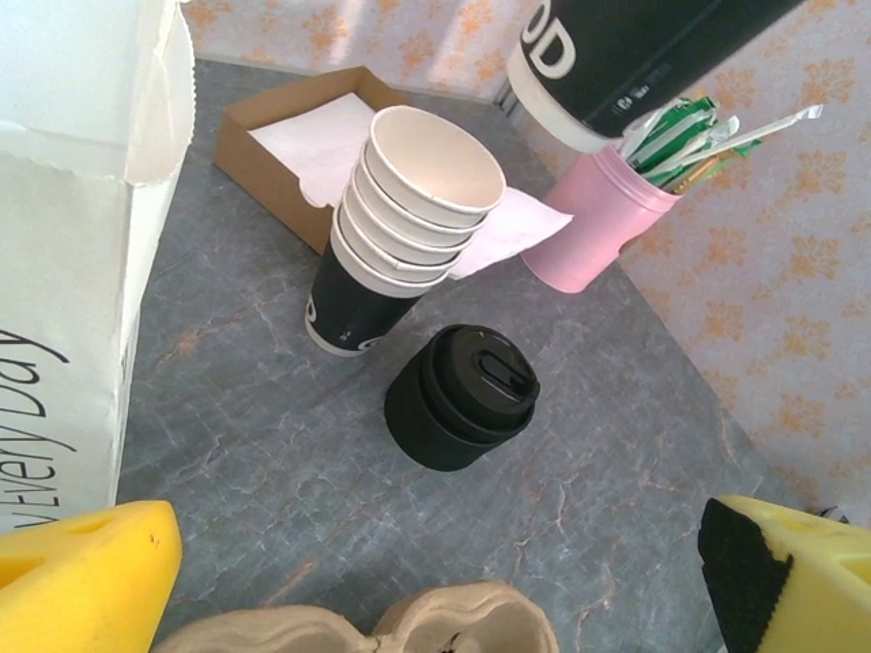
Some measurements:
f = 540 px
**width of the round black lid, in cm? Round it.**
Around 8 cm, I'd say.

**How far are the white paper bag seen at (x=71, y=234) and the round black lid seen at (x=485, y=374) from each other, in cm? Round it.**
I'd say 29 cm.

